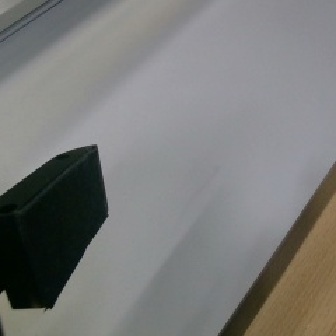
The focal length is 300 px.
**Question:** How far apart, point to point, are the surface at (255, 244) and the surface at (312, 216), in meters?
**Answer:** 0.038 meters

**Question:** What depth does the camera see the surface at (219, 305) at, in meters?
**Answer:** 0.117 meters

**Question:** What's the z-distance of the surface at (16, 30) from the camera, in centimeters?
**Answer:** 25.5 centimeters

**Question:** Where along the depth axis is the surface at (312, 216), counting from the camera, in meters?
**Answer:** 0.140 meters

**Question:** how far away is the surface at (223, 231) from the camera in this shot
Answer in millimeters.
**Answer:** 132 millimeters

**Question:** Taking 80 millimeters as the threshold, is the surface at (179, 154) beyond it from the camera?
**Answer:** yes

